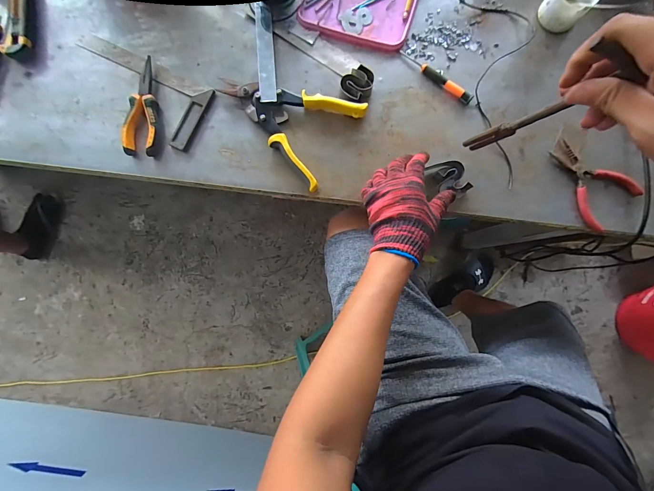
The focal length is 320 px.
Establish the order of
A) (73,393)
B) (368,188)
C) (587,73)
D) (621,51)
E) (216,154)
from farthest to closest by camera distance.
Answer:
1. (73,393)
2. (216,154)
3. (368,188)
4. (587,73)
5. (621,51)

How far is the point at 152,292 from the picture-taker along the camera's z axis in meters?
1.254

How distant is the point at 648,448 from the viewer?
119.2 centimetres

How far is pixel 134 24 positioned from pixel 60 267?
3.701ft

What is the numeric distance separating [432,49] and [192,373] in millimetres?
1271

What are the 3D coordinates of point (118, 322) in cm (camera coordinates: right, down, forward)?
(-80.9, 29.9, 124.5)

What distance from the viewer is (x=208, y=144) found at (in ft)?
1.700

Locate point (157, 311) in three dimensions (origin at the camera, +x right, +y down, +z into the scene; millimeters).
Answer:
(-650, 253, 1230)

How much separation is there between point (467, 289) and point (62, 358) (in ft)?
4.965

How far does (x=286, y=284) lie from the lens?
1.251 m

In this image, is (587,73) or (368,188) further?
(368,188)

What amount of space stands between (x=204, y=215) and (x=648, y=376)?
71.67 inches

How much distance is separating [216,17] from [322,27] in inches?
7.20

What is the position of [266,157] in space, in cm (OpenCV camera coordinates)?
(-9.8, -14.2, 51.9)

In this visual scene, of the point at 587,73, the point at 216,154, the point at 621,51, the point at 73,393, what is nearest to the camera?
the point at 621,51

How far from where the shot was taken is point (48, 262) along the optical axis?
1.267 metres

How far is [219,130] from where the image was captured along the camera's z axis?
52.3 cm

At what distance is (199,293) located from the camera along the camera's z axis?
1.239 metres

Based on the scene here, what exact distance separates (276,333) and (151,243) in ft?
1.976

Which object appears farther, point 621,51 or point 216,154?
point 216,154

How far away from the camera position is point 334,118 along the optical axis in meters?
0.526

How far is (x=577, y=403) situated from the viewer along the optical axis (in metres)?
0.480

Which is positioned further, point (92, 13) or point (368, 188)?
point (92, 13)
